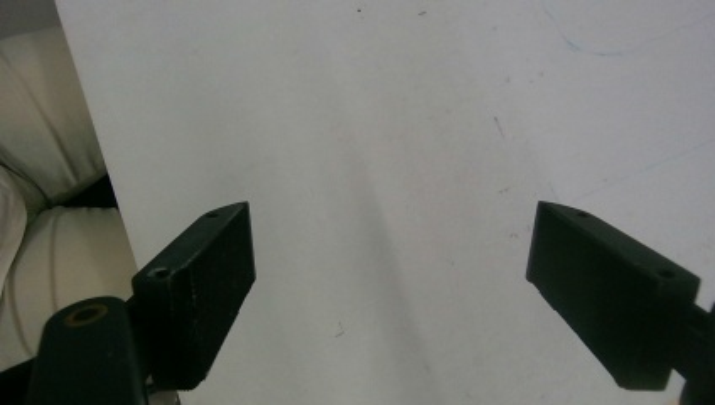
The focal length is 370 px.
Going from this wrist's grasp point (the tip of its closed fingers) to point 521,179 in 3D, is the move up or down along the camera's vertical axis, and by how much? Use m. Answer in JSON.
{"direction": "up", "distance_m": 0.020}

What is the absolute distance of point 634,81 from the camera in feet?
0.745

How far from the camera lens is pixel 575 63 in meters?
0.230

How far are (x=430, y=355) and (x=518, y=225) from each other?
0.299 ft

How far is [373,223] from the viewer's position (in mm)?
218

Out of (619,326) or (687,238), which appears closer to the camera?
(619,326)

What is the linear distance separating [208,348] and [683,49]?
30.9 cm

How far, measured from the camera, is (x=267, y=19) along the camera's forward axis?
0.239 meters

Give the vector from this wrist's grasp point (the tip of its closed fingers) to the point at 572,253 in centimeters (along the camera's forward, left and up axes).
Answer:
(-2.7, -4.2, -0.6)

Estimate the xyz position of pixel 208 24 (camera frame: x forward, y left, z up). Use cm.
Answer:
(23.9, 9.8, 11.7)

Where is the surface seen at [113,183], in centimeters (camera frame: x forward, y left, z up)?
(22.5, 15.0, 1.2)

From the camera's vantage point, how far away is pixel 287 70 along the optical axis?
23.3 cm

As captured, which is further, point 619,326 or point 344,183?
point 344,183

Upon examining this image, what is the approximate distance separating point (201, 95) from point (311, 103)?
0.231 feet

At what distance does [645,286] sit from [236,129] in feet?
0.705

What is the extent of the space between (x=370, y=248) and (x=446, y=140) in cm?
8.0

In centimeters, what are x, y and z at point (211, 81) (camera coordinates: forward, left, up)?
(23.3, 9.3, 7.7)

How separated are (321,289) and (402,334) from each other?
0.053m

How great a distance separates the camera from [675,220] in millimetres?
215

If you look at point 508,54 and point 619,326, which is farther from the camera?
point 508,54

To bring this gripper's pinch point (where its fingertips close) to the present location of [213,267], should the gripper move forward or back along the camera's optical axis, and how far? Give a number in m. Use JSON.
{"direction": "back", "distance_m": 0.033}

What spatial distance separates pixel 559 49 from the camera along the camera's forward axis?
23.1 cm

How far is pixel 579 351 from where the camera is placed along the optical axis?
0.206 metres

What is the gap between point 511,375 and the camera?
0.673 ft

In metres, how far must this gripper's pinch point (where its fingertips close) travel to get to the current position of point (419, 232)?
0.109
